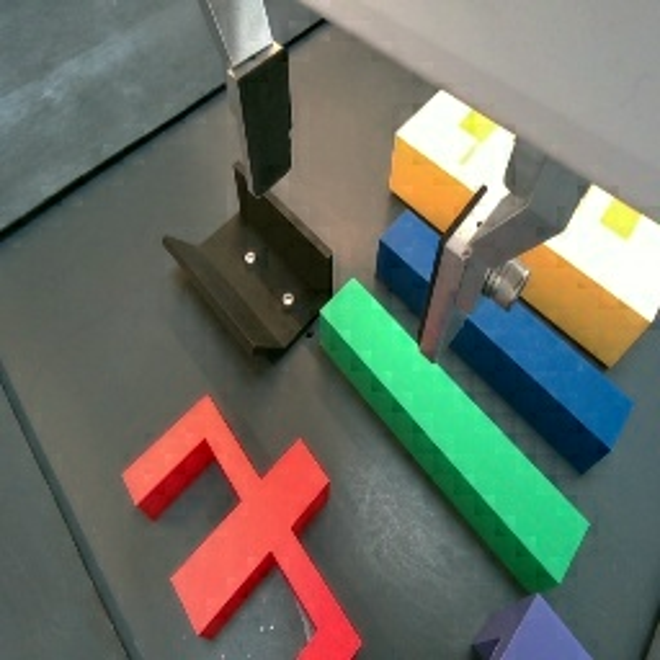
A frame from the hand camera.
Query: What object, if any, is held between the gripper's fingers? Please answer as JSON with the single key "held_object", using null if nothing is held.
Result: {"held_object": null}
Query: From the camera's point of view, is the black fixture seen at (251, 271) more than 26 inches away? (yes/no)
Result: no
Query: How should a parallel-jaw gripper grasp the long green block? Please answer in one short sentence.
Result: It should close its jaws across the narrow width of the block, near the middle of its length.
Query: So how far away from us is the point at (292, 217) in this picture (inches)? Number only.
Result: 13.0
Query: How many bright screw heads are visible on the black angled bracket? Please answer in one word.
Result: Two
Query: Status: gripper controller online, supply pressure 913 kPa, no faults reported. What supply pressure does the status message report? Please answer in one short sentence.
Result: The reported supply pressure is 913 kPa.
